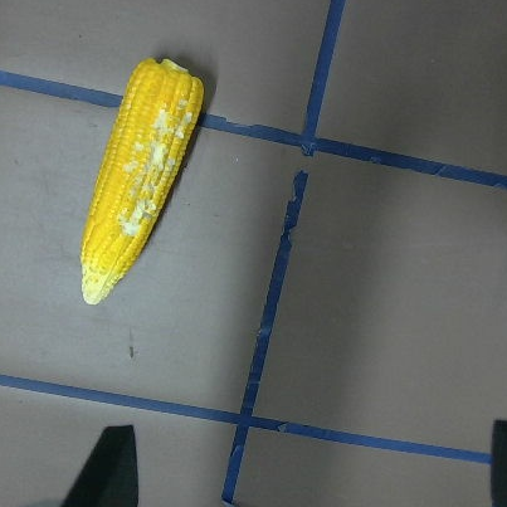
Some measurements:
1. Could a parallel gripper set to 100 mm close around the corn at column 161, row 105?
yes
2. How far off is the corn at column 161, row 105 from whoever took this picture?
The depth is 37.6 cm.
